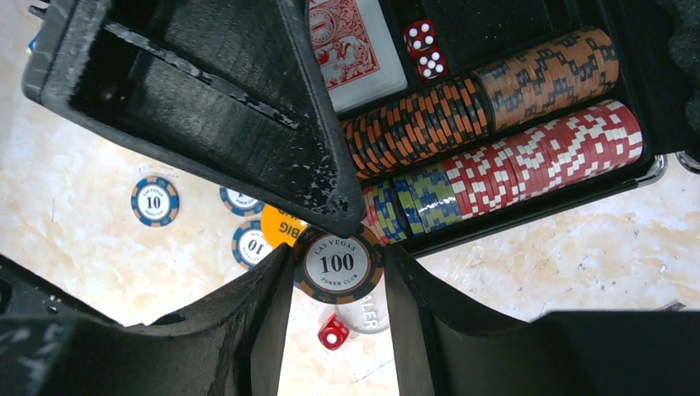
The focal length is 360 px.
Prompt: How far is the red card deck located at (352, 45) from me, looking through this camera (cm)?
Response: 21.9 centimetres.

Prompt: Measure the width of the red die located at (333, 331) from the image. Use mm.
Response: 21 millimetres.

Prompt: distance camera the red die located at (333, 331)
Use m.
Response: 0.256 metres.

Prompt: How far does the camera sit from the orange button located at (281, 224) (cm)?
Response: 26.1 centimetres.

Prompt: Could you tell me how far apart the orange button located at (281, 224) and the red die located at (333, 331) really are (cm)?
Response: 8.6 centimetres.

